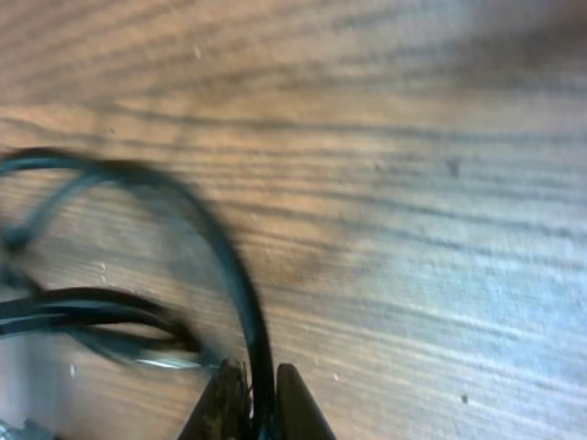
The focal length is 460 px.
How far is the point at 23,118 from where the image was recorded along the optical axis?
194mm

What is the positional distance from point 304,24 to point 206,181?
0.221 ft

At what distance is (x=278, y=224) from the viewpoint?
0.505 feet

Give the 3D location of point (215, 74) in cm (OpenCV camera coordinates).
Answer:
(-2.3, -4.3, 13.4)

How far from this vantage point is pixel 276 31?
0.118 m

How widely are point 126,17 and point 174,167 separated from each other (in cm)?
5.1

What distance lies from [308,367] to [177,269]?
70 mm

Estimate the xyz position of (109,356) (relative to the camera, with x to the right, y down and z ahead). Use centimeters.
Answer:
(-11.2, 8.3, 27.0)

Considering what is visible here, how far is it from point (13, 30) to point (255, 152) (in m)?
0.110

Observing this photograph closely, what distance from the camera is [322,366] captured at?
183 millimetres

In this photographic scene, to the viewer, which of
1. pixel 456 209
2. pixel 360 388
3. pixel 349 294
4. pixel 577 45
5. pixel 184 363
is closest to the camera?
pixel 577 45

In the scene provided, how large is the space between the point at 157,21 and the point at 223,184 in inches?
2.15

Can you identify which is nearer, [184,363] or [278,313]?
[278,313]

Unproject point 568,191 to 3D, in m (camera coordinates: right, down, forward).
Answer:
(0.062, -0.006, 0.105)

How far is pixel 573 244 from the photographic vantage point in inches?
4.37

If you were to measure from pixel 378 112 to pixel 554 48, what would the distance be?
39mm

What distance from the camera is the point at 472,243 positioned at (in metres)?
0.124

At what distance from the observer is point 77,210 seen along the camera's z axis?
21.2 cm

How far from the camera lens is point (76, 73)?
16.2cm

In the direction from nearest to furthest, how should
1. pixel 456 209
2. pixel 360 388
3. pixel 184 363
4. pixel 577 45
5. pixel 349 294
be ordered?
pixel 577 45
pixel 456 209
pixel 349 294
pixel 360 388
pixel 184 363

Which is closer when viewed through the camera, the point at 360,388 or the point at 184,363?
the point at 360,388

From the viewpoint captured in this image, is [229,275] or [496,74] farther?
[229,275]

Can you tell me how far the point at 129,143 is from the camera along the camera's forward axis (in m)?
0.168
